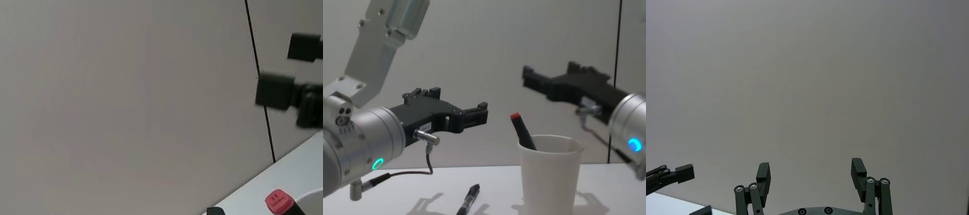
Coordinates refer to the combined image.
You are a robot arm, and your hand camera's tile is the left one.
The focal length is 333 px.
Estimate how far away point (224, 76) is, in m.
0.44
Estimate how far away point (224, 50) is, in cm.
43.2
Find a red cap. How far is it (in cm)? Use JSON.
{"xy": [279, 202], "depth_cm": 18.9}
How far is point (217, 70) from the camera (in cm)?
43.1
